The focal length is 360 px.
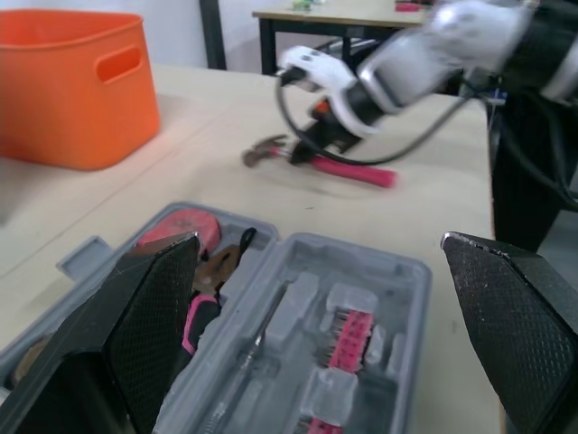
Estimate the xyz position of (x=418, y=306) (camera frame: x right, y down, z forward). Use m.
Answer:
(0.093, 0.063, 0.251)

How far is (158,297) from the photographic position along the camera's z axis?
0.072m

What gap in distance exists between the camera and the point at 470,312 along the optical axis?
0.283 ft

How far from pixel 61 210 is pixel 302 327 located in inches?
11.87

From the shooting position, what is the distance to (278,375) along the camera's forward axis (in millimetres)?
221

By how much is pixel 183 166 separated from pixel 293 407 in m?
0.327

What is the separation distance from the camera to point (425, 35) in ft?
0.962

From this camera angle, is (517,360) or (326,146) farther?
(326,146)

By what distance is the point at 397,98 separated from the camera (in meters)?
0.327

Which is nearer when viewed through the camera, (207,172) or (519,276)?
(519,276)

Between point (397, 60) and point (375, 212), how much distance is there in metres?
0.143

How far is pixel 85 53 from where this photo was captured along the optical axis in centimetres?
37.1

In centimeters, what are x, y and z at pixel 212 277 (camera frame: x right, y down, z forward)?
(-5.8, 4.6, 27.8)

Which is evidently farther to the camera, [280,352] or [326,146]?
[326,146]

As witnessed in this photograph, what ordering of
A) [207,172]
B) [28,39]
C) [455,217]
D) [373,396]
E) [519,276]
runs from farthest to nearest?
[28,39]
[207,172]
[455,217]
[373,396]
[519,276]

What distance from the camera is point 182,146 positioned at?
492mm

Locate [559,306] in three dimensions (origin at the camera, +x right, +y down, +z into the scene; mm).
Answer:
(47, 15, 61)

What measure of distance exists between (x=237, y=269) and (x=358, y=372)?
119 millimetres

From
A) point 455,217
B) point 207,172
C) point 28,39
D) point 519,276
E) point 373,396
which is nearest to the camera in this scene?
point 519,276

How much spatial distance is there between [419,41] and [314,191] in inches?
6.86

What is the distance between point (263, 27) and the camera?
124.8 centimetres

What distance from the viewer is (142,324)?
2.57 inches

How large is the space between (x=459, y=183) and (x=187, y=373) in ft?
1.141
